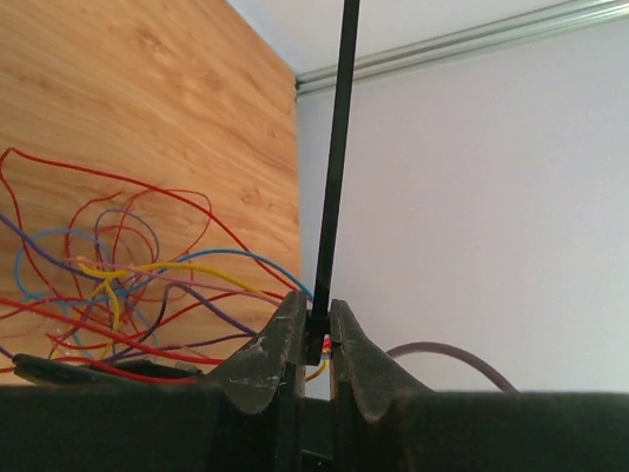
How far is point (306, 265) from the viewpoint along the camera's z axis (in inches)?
32.92

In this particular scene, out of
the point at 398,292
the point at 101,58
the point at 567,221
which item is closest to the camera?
the point at 101,58

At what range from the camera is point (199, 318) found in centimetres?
52.2

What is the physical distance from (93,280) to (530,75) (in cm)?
72.7

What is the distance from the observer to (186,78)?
55.6 centimetres

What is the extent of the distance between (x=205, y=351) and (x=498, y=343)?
0.456 m

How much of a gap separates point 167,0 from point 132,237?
0.957 feet

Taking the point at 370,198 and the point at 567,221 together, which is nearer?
the point at 567,221

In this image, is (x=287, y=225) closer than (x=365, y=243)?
Yes

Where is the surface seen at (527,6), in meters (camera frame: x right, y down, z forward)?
(0.343, -0.370, 0.743)

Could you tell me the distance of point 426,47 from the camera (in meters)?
0.822

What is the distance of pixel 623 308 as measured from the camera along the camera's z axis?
2.140 ft

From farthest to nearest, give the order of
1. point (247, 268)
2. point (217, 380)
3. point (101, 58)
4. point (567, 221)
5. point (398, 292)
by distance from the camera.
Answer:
point (398, 292) → point (567, 221) → point (247, 268) → point (101, 58) → point (217, 380)

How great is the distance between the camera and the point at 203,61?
59.2 centimetres

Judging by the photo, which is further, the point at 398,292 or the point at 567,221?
the point at 398,292

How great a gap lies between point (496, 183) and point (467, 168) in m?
0.054

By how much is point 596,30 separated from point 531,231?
339mm

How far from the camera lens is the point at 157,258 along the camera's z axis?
1.548ft

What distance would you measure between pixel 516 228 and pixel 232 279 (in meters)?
0.459

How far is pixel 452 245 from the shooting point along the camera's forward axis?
0.766 m

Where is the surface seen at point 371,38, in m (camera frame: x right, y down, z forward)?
(0.100, -0.345, 0.809)

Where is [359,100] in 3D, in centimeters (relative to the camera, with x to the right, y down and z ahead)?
(8.6, -25.6, 87.9)

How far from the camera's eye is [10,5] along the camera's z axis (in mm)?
360
